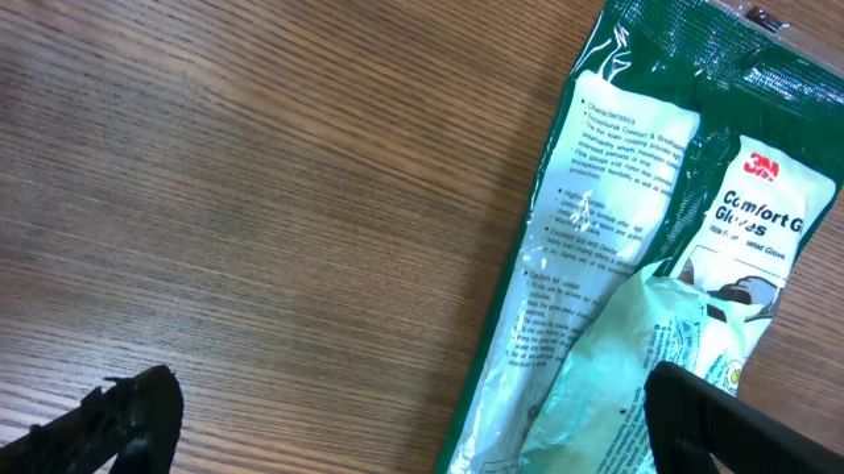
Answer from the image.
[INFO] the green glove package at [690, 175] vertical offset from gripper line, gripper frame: Up: 2.1cm
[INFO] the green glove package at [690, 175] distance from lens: 16.6cm
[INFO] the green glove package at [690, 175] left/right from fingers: Right: 10.6cm
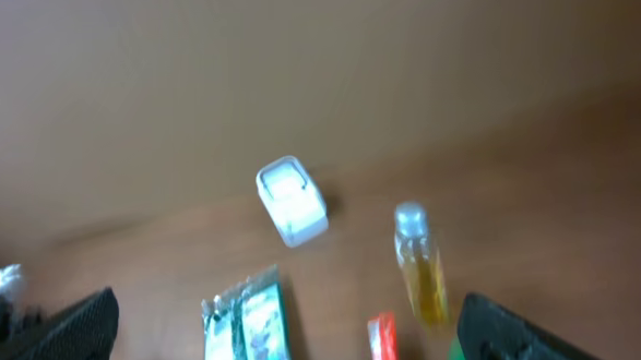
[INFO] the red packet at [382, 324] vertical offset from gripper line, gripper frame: Down: 25.0cm
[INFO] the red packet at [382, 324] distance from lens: 40.8cm
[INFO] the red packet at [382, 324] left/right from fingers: Right: 10.8cm
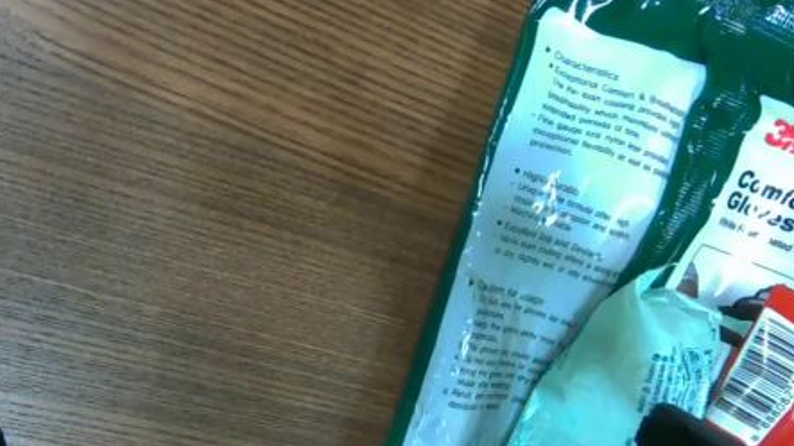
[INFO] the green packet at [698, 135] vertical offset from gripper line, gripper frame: Up: 2.5cm
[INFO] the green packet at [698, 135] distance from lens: 16.7cm
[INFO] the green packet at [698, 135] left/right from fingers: Right: 10.6cm
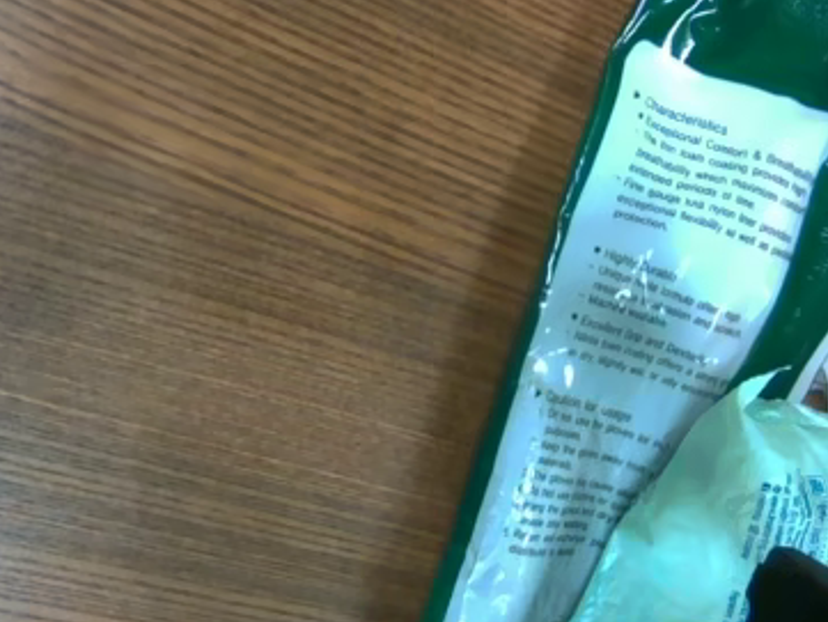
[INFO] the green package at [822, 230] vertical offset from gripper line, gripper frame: Up: 1.9cm
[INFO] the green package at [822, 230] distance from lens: 16.7cm
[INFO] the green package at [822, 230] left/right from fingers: Right: 10.5cm
